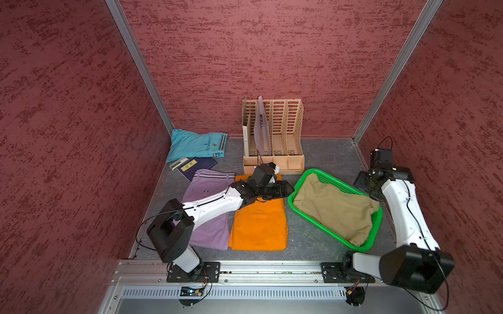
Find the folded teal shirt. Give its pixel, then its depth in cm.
(184, 144), 115.5 cm
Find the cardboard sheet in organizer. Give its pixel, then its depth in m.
(246, 129), 0.864 m
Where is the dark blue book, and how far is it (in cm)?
(188, 170), 105.3 cm
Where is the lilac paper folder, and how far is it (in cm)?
(262, 139), 120.1 cm
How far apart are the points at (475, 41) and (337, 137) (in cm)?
72.3
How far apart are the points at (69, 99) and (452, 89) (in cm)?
124.1
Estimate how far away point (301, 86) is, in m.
0.98
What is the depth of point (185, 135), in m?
1.21
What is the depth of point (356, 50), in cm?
84.7
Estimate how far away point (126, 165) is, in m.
0.81
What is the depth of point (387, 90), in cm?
97.5
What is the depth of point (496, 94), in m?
0.54
